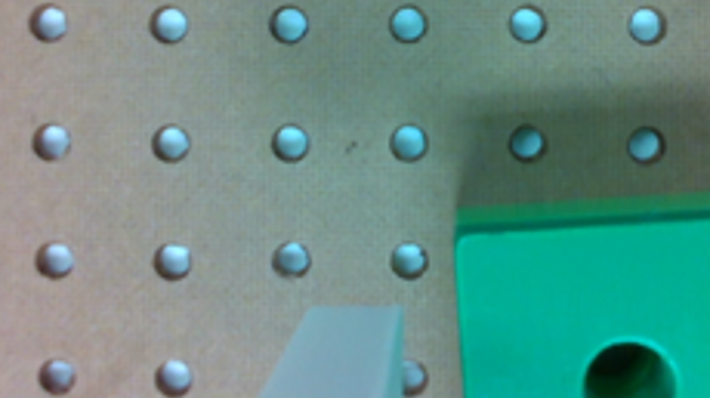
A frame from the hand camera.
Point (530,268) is 32 millimeters above the work surface.
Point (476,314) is 32 millimeters above the work surface.
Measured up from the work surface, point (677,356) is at 31 millimeters.
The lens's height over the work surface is 200 millimeters.
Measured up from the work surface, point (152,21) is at 0 millimeters.
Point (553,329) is 32 millimeters above the work surface.
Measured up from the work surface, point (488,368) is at 32 millimeters.
